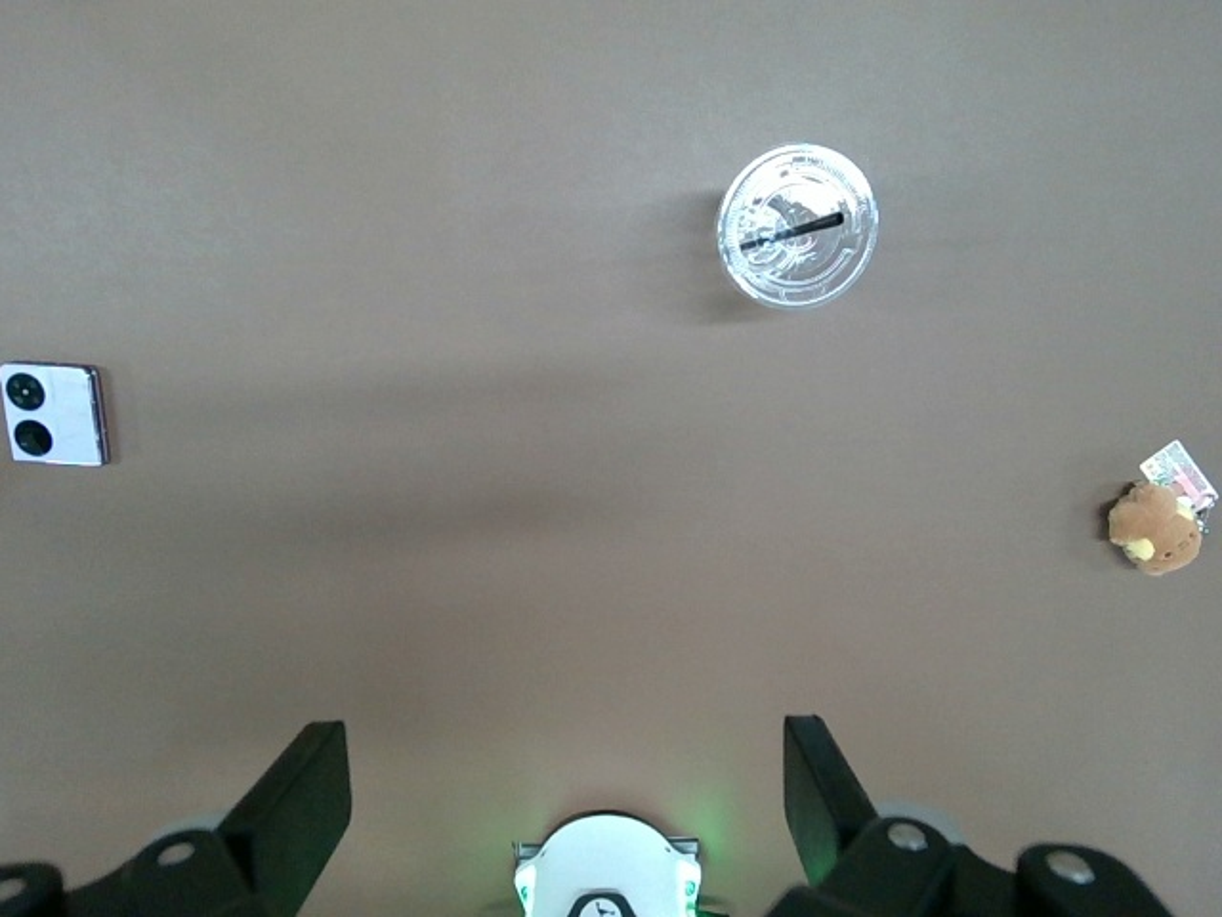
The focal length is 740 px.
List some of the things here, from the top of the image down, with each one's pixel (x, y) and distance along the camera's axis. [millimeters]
1. clear plastic cup: [799, 226], 452 mm
2. white smartphone: [54, 413], 617 mm
3. brown plush toy: [1161, 535], 598 mm

